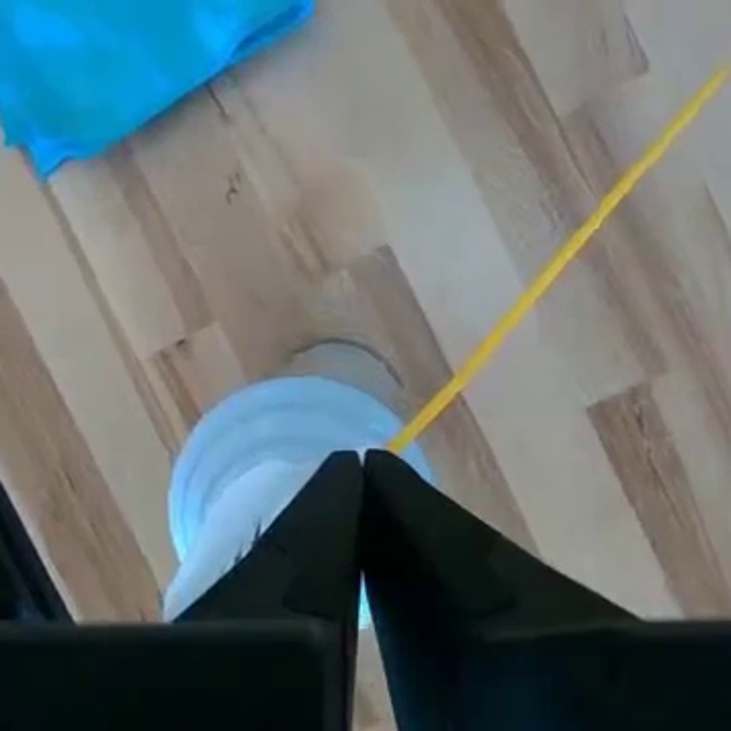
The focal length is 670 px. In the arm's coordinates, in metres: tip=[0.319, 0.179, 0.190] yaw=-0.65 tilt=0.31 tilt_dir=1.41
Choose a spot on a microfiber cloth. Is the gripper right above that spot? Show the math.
Microfiber cloth: pixel (84, 62)
Where the gripper would land: (386, 376)
Error right in the picture ~ -0.138 m
Error up in the picture ~ 0.142 m
Picture right, in the arm's axes = (cos(yaw), sin(yaw)) = (cos(-0.65), sin(-0.65)) = (0.796, -0.605)
Picture up, in the arm's axes = (-sin(yaw), cos(yaw)) = (0.605, 0.796)
Move = error right * picture right + error up * picture up = -0.138 * (0.796, -0.605) + 0.142 * (0.605, 0.796) = (-0.024, 0.197) m
New position = tip + move = (0.319, 0.179) + (-0.024, 0.197) = (0.295, 0.376) m
Length of the move = sqrt((-0.024)**2 + 0.197**2) = 0.198 m
Lined up (within 0.02 m)? 0.198 >= 0.02, so no
